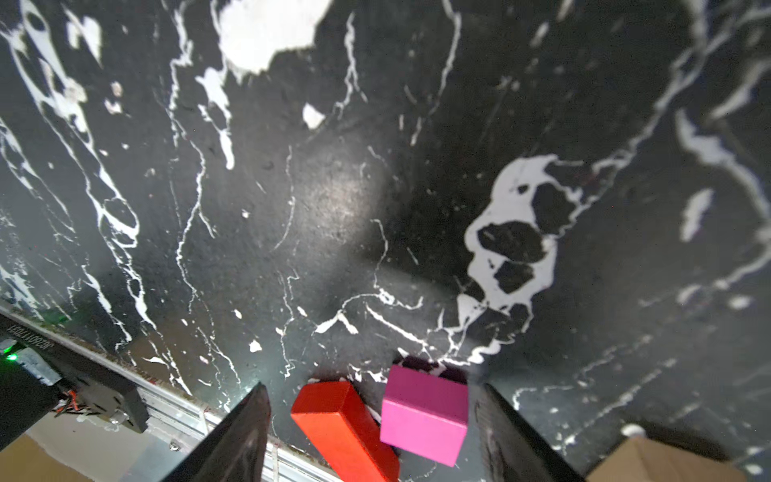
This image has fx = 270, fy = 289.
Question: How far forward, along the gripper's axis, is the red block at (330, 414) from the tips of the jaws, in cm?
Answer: 1.0 cm

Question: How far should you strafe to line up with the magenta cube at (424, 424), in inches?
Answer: 0.7 in right

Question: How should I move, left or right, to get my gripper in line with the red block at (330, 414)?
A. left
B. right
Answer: A. left

